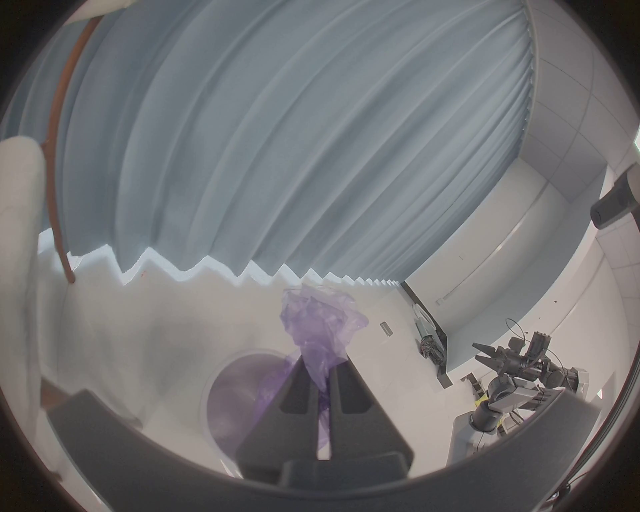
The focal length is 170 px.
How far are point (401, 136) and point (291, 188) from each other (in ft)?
1.740

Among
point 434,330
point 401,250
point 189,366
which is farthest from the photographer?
point 434,330

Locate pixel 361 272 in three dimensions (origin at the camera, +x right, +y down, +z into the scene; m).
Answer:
(0.332, 0.126, 1.355)

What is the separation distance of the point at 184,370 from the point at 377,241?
1.135 meters

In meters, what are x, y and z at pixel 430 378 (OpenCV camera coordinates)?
(0.897, 0.994, 1.066)

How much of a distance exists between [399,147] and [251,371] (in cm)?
88.6

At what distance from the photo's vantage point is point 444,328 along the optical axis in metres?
1.987

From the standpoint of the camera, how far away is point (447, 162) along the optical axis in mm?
799

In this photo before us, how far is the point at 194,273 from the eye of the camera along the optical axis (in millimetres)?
565

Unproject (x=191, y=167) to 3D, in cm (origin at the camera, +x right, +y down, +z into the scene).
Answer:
(-29.7, -20.5, 31.1)

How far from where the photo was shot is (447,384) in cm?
104.9

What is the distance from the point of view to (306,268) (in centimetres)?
85.9

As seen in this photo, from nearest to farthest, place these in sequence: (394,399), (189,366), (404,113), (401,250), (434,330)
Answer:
(189,366), (404,113), (394,399), (401,250), (434,330)

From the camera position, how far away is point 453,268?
1.973m

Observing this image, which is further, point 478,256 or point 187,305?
point 478,256

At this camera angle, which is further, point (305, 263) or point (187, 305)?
point (305, 263)

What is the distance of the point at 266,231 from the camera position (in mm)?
525

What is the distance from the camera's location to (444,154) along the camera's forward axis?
730 mm

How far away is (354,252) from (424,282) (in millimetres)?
1756

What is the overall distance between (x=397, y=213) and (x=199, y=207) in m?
0.969

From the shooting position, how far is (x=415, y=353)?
1225 millimetres

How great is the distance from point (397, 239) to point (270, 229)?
963 mm
